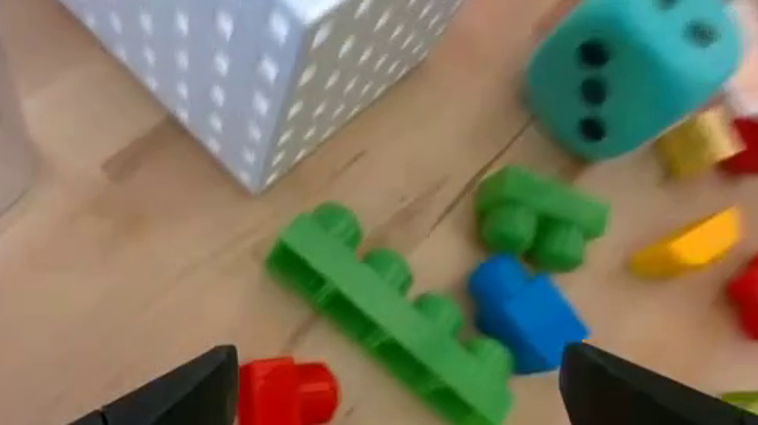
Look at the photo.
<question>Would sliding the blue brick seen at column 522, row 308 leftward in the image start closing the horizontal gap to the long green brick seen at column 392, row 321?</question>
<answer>Yes</answer>
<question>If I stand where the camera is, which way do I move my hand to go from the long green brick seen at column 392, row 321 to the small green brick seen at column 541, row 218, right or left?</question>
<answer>Right</answer>
